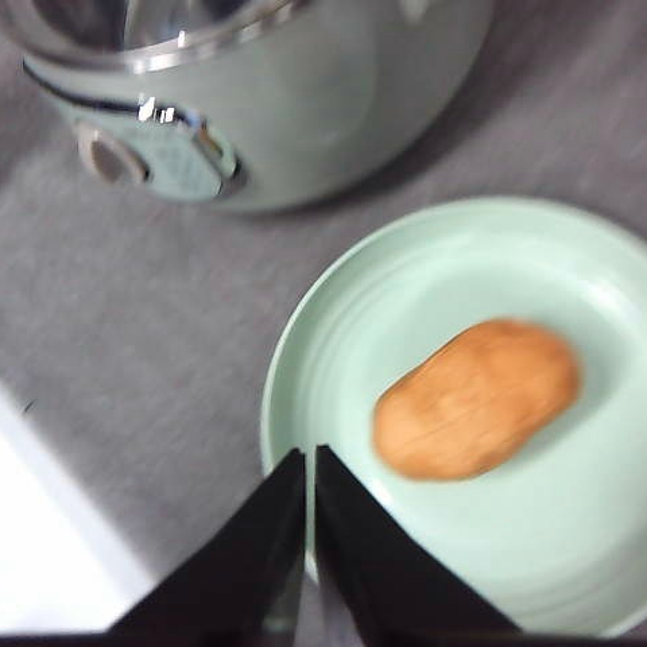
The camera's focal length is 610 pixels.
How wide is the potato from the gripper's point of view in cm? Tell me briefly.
It's about 5.0cm across.
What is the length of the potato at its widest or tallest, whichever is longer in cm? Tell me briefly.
About 8.7cm, I think.
